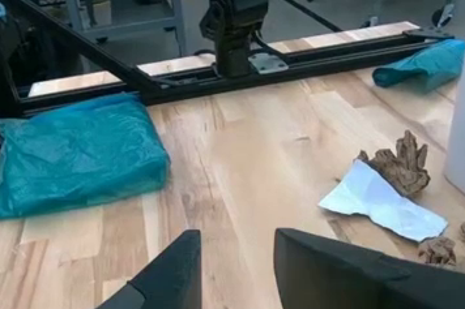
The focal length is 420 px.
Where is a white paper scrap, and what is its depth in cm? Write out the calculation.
Position in the image: (365, 196)
Opposite edges: (339, 182), (421, 241)
Size in the image = sqrt((421 - 339)^2 + (241 - 182)^2) = 101 px
Real size: about 9.4 cm
Distance from the camera = focal length * real size / size in the image = 420 * 9.4 / 101 = 39.1 cm
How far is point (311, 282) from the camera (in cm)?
8.2
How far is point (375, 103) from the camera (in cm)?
60.1
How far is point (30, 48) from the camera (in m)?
2.501
